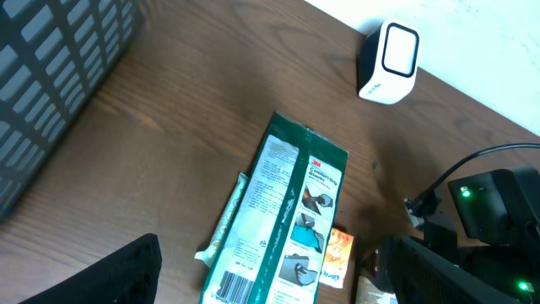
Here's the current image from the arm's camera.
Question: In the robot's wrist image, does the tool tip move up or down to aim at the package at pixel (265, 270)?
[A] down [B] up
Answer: A

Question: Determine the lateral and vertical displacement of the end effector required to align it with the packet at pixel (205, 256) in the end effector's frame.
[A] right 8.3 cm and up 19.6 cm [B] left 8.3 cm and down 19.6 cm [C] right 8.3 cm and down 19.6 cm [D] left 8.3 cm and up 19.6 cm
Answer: B

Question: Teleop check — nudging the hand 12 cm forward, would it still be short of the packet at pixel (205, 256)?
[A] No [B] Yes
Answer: B

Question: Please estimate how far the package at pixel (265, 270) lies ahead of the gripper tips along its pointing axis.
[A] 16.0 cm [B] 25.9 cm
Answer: A

